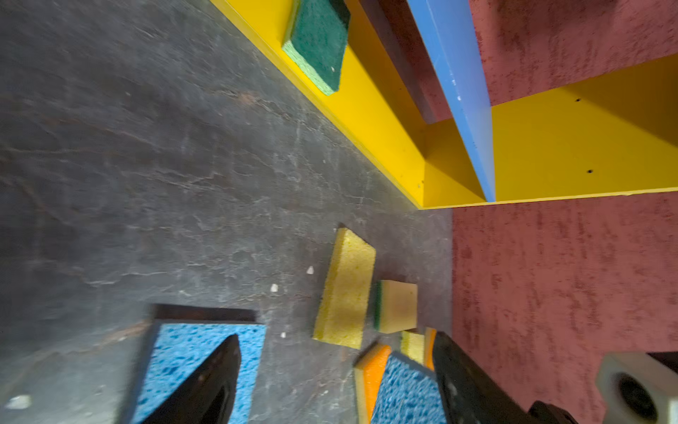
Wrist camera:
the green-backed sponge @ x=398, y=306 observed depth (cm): 37.6
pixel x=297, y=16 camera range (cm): 22.8
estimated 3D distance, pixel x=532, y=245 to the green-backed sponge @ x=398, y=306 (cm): 54.1
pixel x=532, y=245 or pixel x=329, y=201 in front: pixel x=329, y=201
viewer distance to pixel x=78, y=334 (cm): 12.5
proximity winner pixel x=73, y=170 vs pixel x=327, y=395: pixel x=73, y=170
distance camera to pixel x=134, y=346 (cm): 14.2
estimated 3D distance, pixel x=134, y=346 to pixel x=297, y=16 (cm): 27.6
